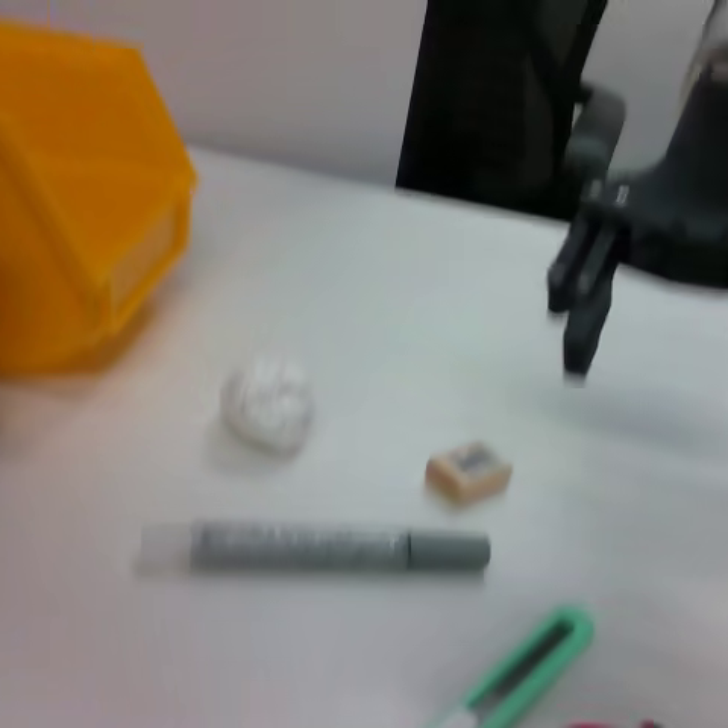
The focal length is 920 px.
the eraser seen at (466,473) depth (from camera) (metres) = 0.39
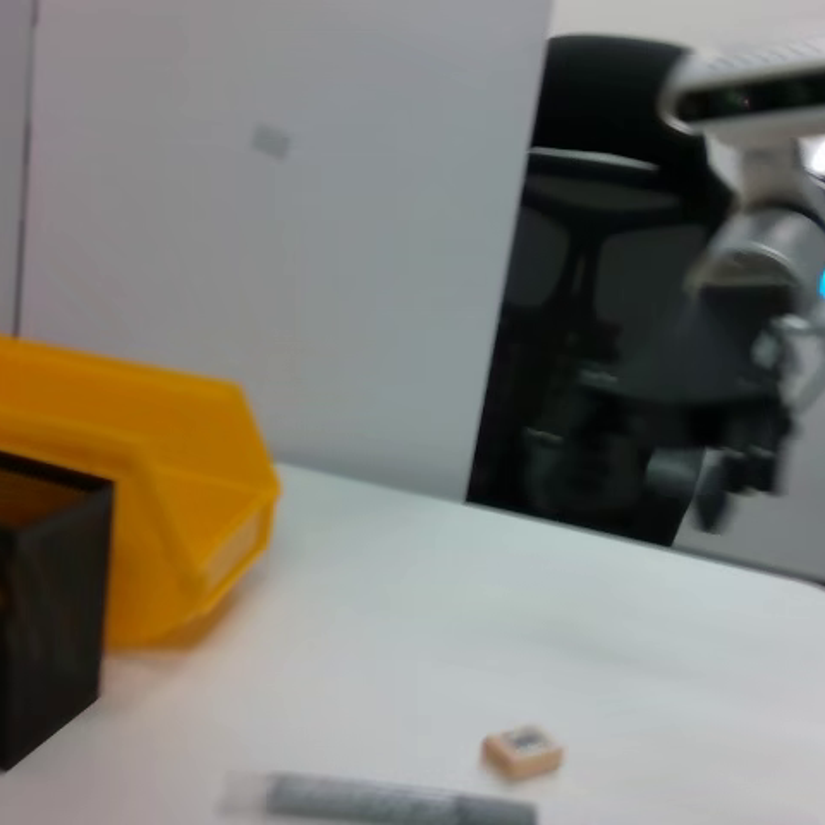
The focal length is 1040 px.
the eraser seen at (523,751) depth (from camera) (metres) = 0.48
